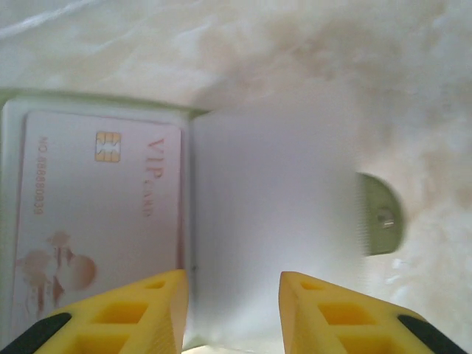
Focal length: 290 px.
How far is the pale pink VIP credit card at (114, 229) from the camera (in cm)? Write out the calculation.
Actual size ≈ 5.9 cm
Edges: (18, 223), (178, 233)
Size in pixels = sqrt((178 - 18)^2 + (233 - 223)^2) = 160 px
Depth = focal length * actual size / size in pixels = 290 * 5.9 / 160 = 10.7 cm
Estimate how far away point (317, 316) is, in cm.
6.3
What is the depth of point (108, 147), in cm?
11.7
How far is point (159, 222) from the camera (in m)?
0.119
